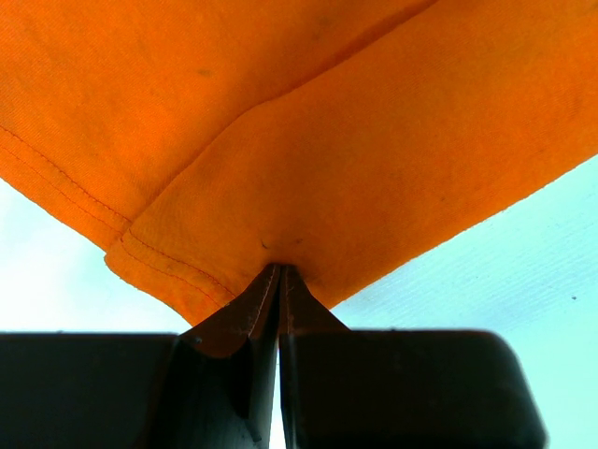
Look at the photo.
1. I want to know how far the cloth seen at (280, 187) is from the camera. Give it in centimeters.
around 11.9cm
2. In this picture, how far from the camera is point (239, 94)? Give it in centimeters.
around 11.0cm
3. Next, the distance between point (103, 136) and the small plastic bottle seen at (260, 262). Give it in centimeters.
small plastic bottle not visible
